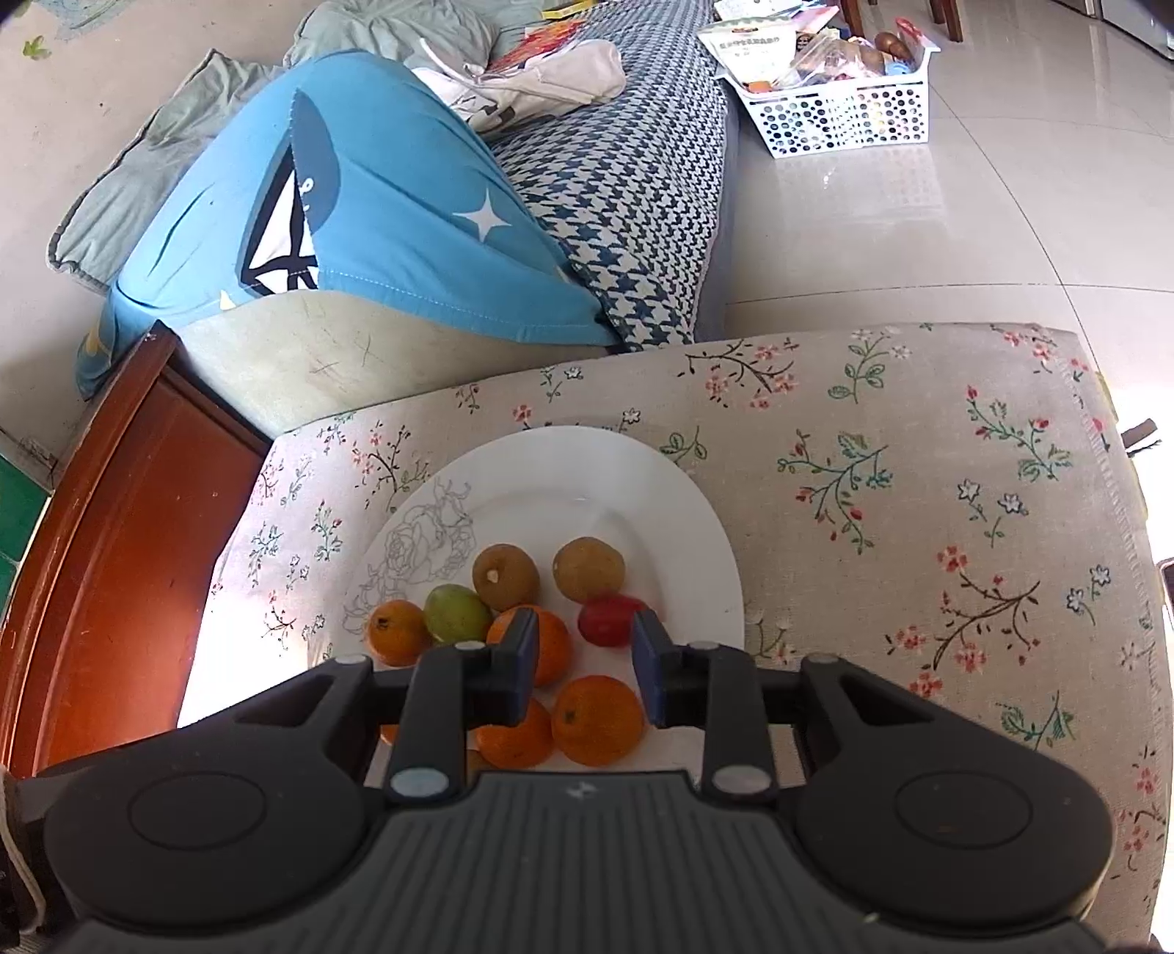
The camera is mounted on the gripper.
Which vertical edge of the picture, right or left, is furthest from the white basket seen at [845, 114]? -> left
Cutting the print down the middle and keeping only the left piece, would you still have most of the white basket seen at [845, 114]? -> no
